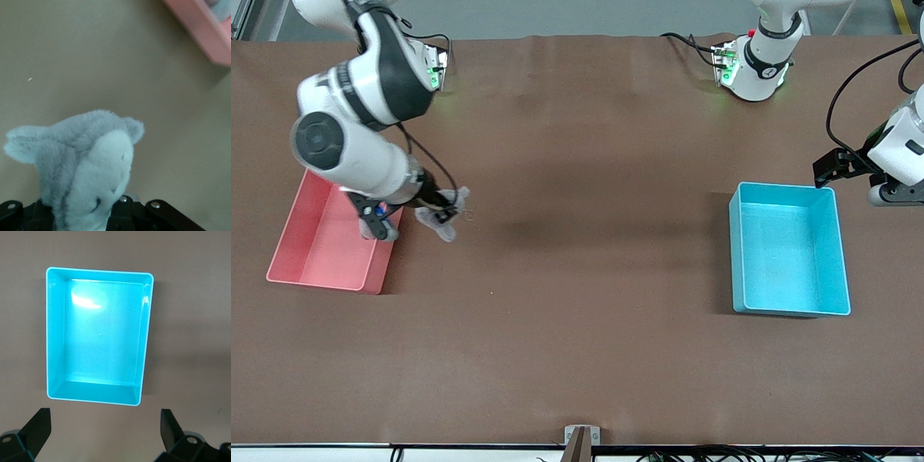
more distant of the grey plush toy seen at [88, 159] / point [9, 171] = point [9, 171]
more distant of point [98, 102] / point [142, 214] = point [98, 102]
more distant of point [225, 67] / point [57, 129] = point [225, 67]
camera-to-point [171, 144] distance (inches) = 18.0
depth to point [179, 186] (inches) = 19.8
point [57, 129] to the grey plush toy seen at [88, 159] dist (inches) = 1.3
